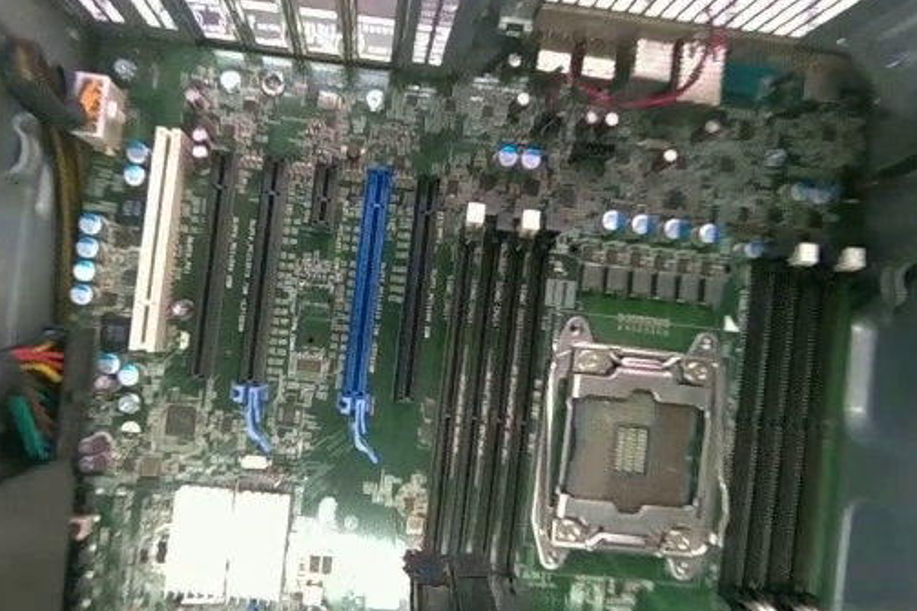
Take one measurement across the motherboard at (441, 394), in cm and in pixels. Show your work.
Physical span: about 30.2 cm
Edge pixels: (96, 380), (835, 410)
Span in the image = sqrt((835 - 96)^2 + (410 - 380)^2) = 740 px
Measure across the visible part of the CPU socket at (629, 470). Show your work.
Physical span: about 8.3 cm
Edge pixels: (623, 552), (640, 348)
Span in the image = sqrt((640 - 623)^2 + (552 - 348)^2) = 205 px
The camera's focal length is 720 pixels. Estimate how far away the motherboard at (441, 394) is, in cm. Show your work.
Depth = focal length * physical span / span in the image = 720 * 30.2 / 740 = 29.4 cm
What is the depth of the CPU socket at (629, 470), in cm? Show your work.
Depth = focal length * physical span / span in the image = 720 * 8.3 / 205 = 29.2 cm
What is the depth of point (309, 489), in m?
0.29
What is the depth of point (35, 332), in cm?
26.7
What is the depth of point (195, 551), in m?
0.28
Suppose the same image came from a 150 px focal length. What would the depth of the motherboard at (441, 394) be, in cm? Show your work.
Depth = focal length * physical span / span in the image = 150 * 30.2 / 740 = 6.1 cm
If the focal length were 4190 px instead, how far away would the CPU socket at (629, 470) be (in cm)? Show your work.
Depth = focal length * physical span / span in the image = 4190 * 8.3 / 205 = 169.6 cm
